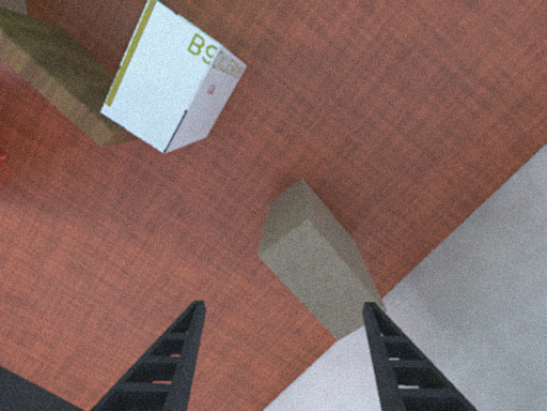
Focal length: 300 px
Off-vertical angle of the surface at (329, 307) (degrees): 90
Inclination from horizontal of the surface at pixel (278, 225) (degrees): 90
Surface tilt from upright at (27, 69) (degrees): 90
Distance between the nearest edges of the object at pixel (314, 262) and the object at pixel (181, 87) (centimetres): 6
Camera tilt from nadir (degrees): 19
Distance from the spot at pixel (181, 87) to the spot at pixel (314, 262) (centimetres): 10
